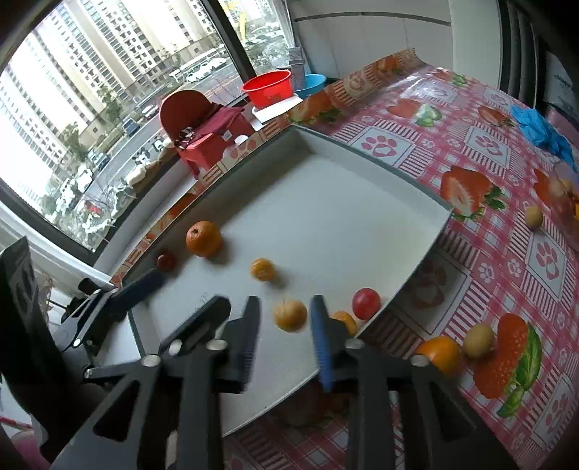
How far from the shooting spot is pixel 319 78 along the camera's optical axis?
4.461ft

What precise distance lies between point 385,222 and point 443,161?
0.127 metres

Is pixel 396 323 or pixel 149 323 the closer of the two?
pixel 396 323

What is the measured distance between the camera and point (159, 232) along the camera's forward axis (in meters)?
0.250

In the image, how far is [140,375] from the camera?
5.5cm

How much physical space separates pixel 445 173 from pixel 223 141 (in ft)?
3.381

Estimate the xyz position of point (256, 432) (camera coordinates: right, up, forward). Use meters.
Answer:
(-0.024, -0.157, 0.139)

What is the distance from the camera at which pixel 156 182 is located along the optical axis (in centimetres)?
124.3

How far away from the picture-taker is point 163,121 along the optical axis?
93.7 centimetres

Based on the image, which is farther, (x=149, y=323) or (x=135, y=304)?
(x=149, y=323)

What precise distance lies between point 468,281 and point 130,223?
1653 millimetres

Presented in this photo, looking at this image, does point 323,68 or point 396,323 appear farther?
point 323,68

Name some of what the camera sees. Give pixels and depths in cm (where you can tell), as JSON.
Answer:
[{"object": "dark red fruit", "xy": [165, 261], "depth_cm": 23.1}, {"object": "yellowish fruit", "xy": [478, 340]}, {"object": "small yellow-orange fruit", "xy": [263, 269], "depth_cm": 19.2}, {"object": "strawberry tablecloth", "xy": [489, 253]}, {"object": "small orange fruit", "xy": [290, 315]}, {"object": "shallow white box", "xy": [440, 213], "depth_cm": 15.4}]

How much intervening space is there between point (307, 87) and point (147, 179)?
1.299 m

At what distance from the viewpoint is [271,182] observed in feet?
0.840

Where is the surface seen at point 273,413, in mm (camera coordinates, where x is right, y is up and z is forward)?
(-8, -136, 144)

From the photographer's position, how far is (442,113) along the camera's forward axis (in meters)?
0.237

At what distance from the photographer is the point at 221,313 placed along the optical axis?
0.466 ft
